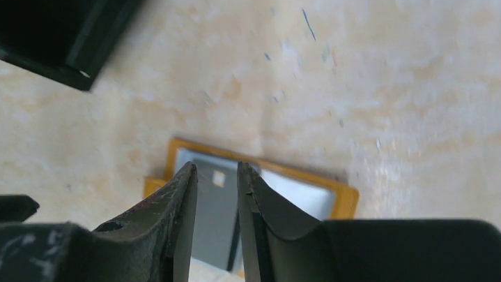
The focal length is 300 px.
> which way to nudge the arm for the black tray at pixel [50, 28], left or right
Left.
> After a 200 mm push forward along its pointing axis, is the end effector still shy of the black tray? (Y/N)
N.
